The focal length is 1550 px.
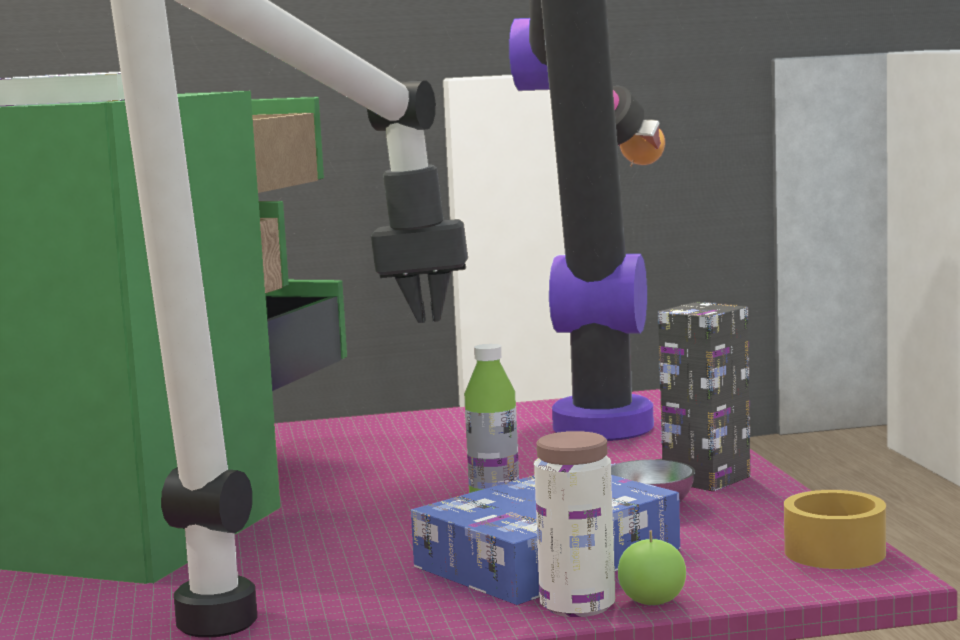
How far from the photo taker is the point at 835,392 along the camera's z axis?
14.393ft

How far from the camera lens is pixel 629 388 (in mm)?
1963

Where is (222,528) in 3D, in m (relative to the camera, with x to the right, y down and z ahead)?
(-0.220, 0.178, 1.322)

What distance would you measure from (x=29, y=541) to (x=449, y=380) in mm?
2605

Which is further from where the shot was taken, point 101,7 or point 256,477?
point 101,7

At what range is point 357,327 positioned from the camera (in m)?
4.01

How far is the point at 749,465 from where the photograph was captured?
174.0 cm

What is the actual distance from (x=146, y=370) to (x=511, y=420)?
16.53 inches

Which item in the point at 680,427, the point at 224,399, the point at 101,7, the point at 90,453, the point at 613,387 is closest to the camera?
the point at 90,453

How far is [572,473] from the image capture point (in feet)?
4.31

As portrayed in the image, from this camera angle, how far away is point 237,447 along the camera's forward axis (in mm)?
1622

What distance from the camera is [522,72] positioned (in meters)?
2.08

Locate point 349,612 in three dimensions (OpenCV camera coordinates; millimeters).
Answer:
(-116, 261, 1380)

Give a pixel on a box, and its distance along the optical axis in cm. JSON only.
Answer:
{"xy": [706, 391], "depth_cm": 167.8}

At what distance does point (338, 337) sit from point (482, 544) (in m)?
0.54

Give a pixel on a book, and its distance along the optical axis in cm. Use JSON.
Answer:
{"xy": [61, 89], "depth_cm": 147.0}

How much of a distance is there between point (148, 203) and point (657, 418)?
949mm

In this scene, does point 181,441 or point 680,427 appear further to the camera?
point 680,427

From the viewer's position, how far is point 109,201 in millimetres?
1419
